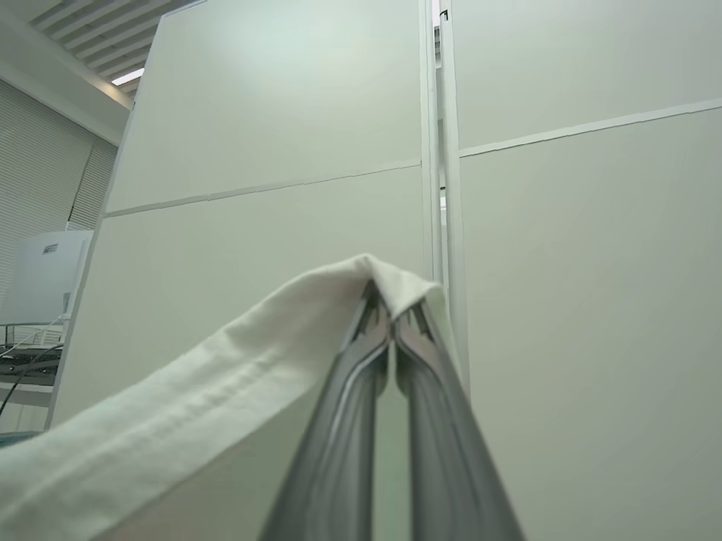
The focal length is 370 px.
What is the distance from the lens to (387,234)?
0.813m

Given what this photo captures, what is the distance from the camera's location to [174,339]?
36.46 inches

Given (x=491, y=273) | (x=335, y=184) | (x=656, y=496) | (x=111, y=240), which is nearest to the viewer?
(x=656, y=496)

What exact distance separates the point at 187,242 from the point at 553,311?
898 mm

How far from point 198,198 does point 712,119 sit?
119.7cm

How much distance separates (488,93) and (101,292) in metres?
1.141

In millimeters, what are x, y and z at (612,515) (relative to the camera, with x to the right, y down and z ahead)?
(373, 367, 508)

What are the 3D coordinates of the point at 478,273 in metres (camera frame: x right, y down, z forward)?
(0.230, 0.004, 0.710)

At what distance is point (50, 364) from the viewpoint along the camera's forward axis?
1.214m

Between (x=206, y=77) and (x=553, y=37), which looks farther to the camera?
(x=206, y=77)

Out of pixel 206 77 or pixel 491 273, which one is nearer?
pixel 491 273

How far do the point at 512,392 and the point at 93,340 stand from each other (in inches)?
41.00

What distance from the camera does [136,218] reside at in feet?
3.708

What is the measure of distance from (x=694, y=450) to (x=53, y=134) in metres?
3.843

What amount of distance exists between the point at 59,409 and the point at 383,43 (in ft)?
4.208

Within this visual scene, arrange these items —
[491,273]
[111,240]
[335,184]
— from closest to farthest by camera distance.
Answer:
[491,273] < [335,184] < [111,240]

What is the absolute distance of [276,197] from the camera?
0.962 meters

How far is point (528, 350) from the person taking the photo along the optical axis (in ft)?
2.071

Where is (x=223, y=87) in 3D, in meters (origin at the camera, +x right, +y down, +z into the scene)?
(-0.429, -0.577, 1.196)

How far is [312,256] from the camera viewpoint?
0.859 metres

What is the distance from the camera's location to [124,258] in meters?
1.091

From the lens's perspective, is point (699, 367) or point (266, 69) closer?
point (699, 367)

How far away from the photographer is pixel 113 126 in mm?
3090
